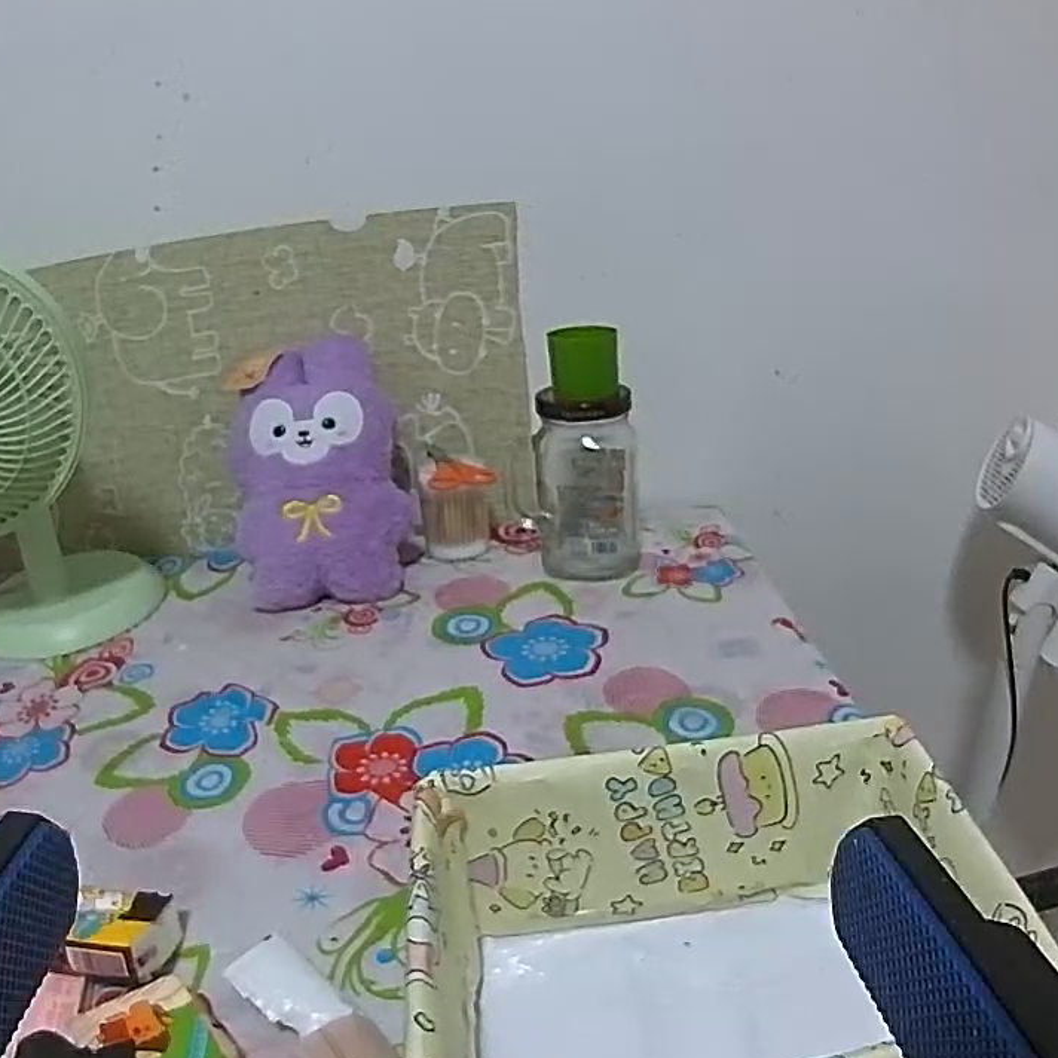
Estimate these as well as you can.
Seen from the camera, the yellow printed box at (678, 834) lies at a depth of 34.6 centimeters.
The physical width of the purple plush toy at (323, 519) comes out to 12.1 centimeters.
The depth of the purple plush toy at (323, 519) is 68.7 centimeters.
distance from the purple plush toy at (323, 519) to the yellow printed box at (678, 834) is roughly 41.4 centimeters
